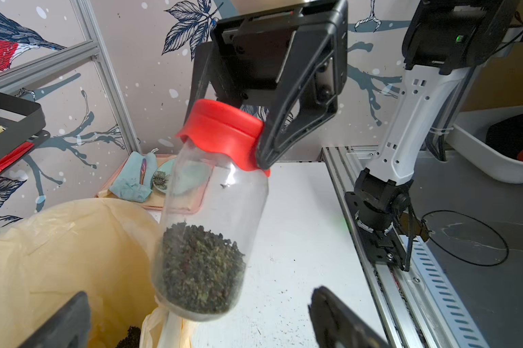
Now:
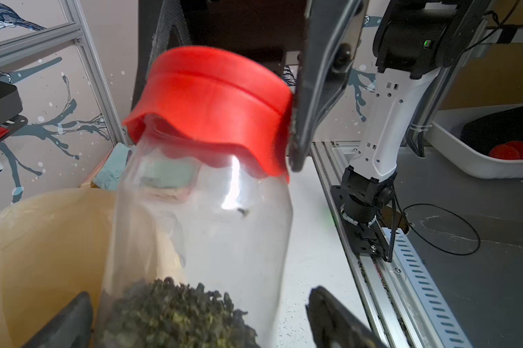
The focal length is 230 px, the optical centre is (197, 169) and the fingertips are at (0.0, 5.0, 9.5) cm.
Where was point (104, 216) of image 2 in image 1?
[119, 223]
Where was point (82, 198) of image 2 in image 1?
[99, 207]
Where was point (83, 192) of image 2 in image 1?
[100, 201]
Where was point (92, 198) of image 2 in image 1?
[108, 207]
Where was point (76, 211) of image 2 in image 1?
[94, 219]
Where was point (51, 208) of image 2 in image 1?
[71, 216]
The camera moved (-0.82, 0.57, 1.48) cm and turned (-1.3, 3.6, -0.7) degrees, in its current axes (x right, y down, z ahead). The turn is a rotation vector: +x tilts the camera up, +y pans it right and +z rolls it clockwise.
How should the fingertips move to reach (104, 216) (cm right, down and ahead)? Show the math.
Match in image 1: (119, 223)
Lens distortion: small
With the camera's turn undone = (119, 223) rotated by (1.3, -3.6, 0.7) degrees = (102, 218)
Parallax in x = 102 − 104 = -2 px, too small to triangulate
Estimated depth ≈ 29.5 cm
Right of the camera ≈ -11.9 cm
Down from the camera ≈ 5.7 cm
From the fingertips = (right, down, depth) − fingertips = (-11.9, 5.7, 29.5) − (0.0, 5.0, 9.5) = (-11.9, 0.7, 20.0) cm
Between the fingers? no
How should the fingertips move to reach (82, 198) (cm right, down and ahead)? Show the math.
Match in image 1: (99, 207)
Lens distortion: small
With the camera's turn undone = (99, 207) rotated by (1.3, -3.6, 0.7) degrees = (81, 201)
Parallax in y = 201 − 198 = 3 px, too small to triangulate
Estimated depth ≈ 28.7 cm
Right of the camera ≈ -14.2 cm
Down from the camera ≈ 3.4 cm
From the fingertips = (right, down, depth) − fingertips = (-14.2, 3.4, 28.7) − (0.0, 5.0, 9.5) = (-14.2, -1.6, 19.2) cm
Between the fingers? no
